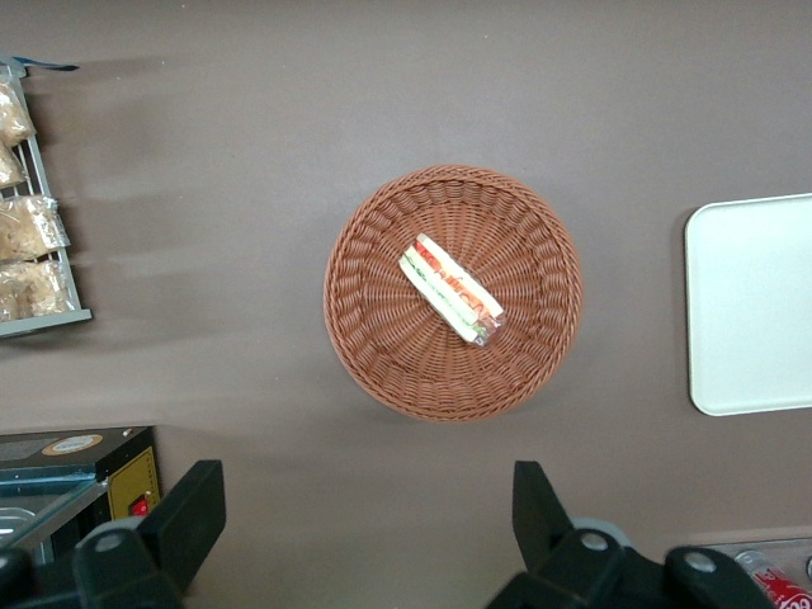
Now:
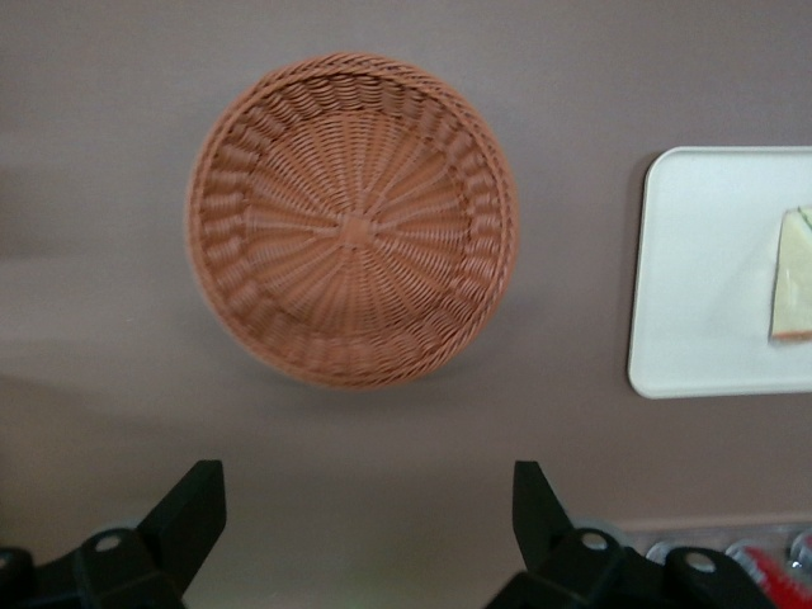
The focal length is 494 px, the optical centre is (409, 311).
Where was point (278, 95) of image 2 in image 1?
[388, 201]
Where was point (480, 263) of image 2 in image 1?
[552, 312]
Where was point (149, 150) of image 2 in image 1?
[290, 248]
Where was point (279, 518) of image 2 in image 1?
[399, 537]
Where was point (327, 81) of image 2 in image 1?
[424, 187]
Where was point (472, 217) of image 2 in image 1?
[543, 276]
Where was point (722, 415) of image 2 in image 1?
[786, 429]
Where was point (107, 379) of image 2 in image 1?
[261, 426]
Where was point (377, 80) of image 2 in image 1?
[461, 182]
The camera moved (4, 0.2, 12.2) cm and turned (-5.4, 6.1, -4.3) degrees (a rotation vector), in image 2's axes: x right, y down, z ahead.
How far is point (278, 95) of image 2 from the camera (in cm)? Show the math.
Same point in image 1: (388, 201)
Lens distortion: small
Without the rotation = (388, 201) rotated by (5.4, -6.1, 4.3) degrees = (344, 146)
Disparity in x = 344 - 278 = 66 px
Pixels from centre = 344 - 409 = -65 px
Depth = (focal length · move right - pixels from centre · move ahead) / disparity = (494 · 4 - (-65) · 12.2) / 66 = (1976 - (-793)) / 66 = 2769 / 66 = 42.0 cm
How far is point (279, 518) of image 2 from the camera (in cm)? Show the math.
Same point in image 1: (399, 537)
Lens distortion: small
Without the rotation = (399, 537) rotated by (5.4, -6.1, 4.3) degrees = (333, 481)
Disparity in x = 333 - 279 = 54 px
Pixels from centre = 333 - 409 = -76 px
Depth = (focal length · move right - pixels from centre · move ahead) / disparity = (494 · 4 - (-76) · 12.2) / 54 = (1976 - (-927.2)) / 54 = 2903.2 / 54 = 53.8 cm
